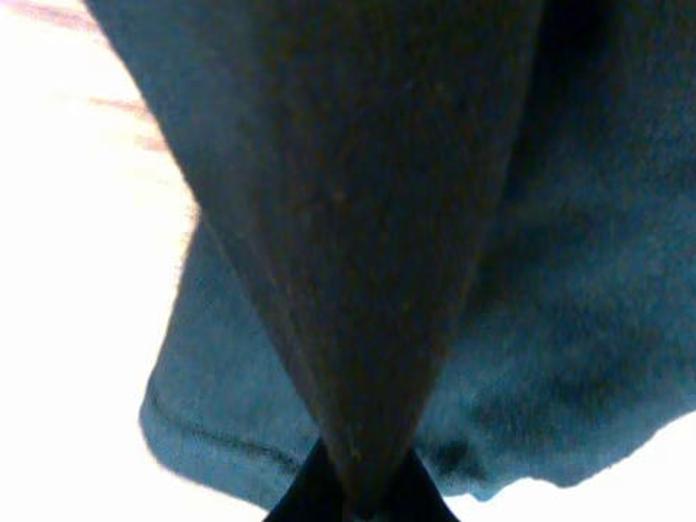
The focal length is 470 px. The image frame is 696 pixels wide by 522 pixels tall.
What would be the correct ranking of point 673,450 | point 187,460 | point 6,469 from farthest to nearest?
point 6,469 → point 187,460 → point 673,450

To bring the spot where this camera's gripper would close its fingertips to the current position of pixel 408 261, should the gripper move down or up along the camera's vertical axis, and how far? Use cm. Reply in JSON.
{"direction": "up", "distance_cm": 3.4}

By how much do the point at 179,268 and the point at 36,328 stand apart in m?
0.05

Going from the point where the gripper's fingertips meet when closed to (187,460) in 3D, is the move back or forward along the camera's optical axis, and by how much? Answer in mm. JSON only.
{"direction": "forward", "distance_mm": 35}

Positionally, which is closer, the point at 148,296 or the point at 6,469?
the point at 148,296

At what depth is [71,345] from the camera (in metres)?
0.12

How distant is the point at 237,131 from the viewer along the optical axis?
6.9 cm

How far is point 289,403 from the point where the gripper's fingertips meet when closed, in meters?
0.02

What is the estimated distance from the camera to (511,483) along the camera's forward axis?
113mm

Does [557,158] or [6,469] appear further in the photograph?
[6,469]

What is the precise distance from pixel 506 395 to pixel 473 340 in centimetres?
1.7

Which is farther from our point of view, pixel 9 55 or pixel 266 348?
pixel 266 348

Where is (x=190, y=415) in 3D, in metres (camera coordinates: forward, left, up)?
(0.116, 0.038, -0.038)

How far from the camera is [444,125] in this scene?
2.47 inches

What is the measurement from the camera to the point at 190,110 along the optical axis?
0.07 meters

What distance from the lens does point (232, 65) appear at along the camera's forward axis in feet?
0.21

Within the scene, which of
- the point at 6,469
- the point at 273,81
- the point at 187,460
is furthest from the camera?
the point at 6,469

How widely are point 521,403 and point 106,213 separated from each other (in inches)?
3.57

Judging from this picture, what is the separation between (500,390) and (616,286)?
0.03m

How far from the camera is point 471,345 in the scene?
0.09 metres

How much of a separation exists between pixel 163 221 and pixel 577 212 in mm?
71

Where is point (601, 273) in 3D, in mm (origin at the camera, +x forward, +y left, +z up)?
(78, -43, -2)

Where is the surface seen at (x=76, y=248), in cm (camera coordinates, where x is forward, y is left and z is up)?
(9.8, 5.5, 0.2)

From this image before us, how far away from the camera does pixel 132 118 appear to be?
0.249 ft

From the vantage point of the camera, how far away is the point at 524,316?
0.09m

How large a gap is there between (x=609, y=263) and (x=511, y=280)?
16 millimetres

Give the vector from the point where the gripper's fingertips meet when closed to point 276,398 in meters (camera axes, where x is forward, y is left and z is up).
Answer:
(0.011, 0.019, 0.003)
